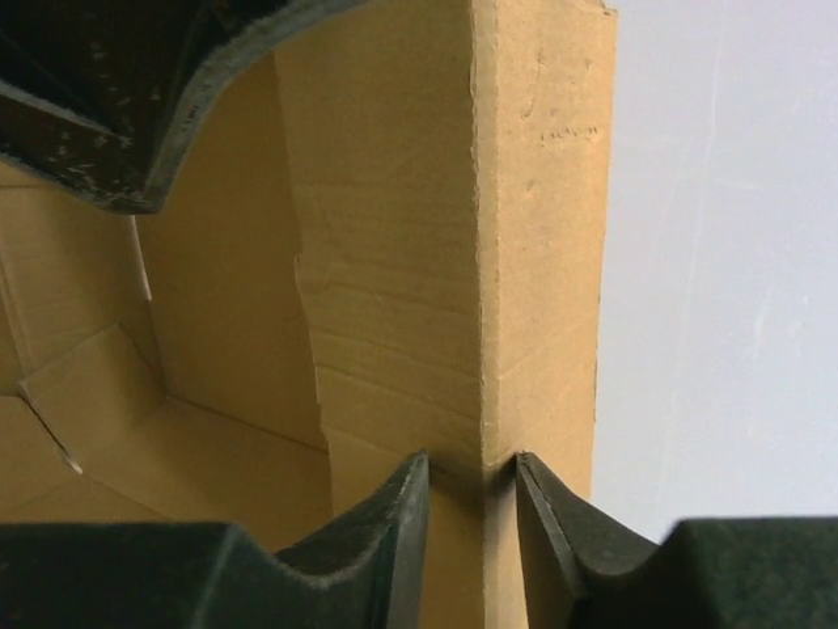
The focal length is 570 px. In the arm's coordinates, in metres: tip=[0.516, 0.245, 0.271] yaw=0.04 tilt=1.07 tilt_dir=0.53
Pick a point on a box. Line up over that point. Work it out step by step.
Box: at (194, 363)
Where the gripper would land: (28, 269)
Gap right in the picture ≈ 0.054 m
Gap up in the picture ≈ -0.064 m
Picture right, in the arm's axes = (cos(yaw), sin(yaw)) = (cos(0.04), sin(0.04)) = (0.999, 0.040)
Picture up, in the arm's axes = (-sin(yaw), cos(yaw)) = (-0.040, 0.999)
Move = gap right * picture right + gap up * picture up = 0.054 * (0.999, 0.040) + (-0.064) * (-0.040, 0.999) = (0.057, -0.062) m
New position = tip + move = (0.516, 0.245) + (0.057, -0.062) = (0.573, 0.183) m
Length of the move = sqrt(0.057^2 + (-0.062)^2) = 0.084 m
Lined up before moving (within 0.02 m)? 0.084 >= 0.02, so no
